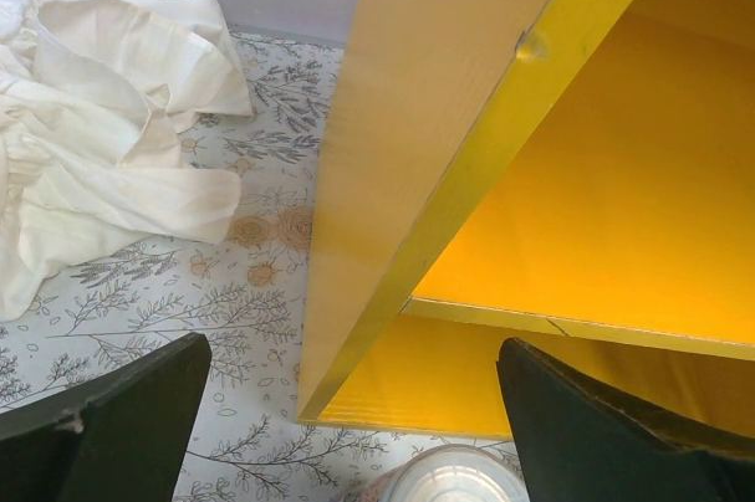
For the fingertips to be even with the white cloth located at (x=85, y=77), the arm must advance 225 millimetres.
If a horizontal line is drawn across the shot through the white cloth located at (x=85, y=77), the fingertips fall below it.
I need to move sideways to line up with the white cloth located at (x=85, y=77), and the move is 176 millimetres left.
